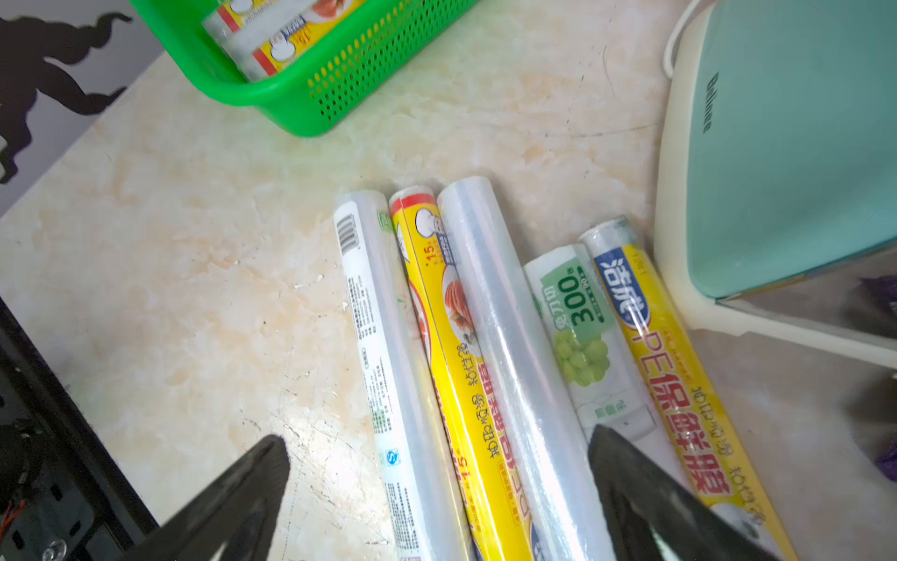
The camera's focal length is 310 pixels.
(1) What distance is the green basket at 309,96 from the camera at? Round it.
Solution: ~27 cm
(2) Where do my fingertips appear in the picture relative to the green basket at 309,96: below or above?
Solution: below
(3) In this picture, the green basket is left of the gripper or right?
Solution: left
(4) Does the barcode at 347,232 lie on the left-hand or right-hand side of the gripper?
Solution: left
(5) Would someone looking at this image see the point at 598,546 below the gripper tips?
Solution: yes
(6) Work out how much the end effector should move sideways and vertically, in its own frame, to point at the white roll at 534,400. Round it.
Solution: right 6 cm; down 8 cm
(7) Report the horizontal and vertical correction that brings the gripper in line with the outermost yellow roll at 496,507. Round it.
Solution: right 4 cm; down 12 cm
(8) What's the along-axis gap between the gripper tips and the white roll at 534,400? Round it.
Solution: ~9 cm
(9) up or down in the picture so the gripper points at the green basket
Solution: up
